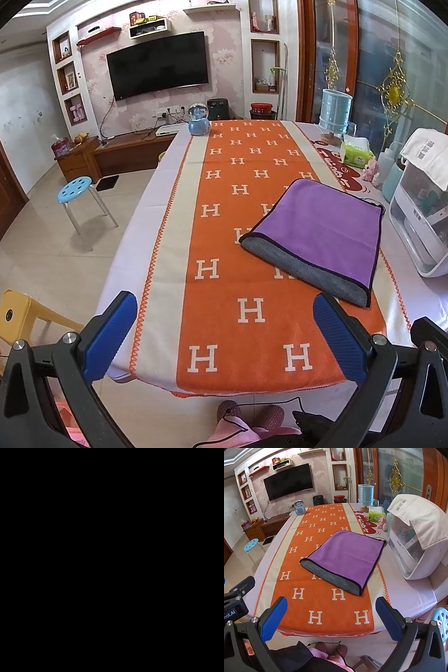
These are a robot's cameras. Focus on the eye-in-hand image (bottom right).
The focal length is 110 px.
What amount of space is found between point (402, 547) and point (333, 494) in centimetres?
214.5

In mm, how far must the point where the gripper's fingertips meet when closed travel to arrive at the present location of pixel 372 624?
242

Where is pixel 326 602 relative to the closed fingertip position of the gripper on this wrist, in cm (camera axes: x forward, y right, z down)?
(20.8, -2.7, 10.0)

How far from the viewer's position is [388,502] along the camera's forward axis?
0.725 metres

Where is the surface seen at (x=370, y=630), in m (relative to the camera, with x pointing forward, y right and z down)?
(0.261, 0.112, 0.214)

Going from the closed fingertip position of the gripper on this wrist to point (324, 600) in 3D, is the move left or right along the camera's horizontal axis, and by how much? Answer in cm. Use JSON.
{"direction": "left", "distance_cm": 3.5}

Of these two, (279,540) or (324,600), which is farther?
(279,540)

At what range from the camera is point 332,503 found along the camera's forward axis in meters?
2.179

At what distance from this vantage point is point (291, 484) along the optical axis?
1.726m

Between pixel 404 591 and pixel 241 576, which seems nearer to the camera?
pixel 404 591

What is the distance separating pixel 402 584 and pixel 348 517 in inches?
24.77

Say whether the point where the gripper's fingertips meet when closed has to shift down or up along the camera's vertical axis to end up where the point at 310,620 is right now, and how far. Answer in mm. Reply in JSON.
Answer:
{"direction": "down", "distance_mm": 149}

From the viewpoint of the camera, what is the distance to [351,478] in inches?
64.36

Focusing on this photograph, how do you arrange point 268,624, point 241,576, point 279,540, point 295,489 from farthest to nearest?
1. point 295,489
2. point 241,576
3. point 279,540
4. point 268,624

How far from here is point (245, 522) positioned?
1733 millimetres

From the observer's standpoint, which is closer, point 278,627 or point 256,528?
point 278,627

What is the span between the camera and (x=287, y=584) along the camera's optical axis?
0.395 metres

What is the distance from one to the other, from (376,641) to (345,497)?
2.473m

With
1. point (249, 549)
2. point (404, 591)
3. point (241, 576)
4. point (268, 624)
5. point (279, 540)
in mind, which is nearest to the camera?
point (268, 624)

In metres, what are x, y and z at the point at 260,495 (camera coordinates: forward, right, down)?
(1.754, -1.843, -1.650)

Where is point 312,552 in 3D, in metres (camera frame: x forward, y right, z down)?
(0.514, -0.116, -0.037)

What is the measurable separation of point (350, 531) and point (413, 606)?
1.692ft

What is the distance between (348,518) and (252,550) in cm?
247.9

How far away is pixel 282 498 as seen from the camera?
1.970m

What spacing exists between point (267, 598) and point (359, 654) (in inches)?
37.37

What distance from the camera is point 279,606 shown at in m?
0.090

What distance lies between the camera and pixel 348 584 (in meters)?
0.364
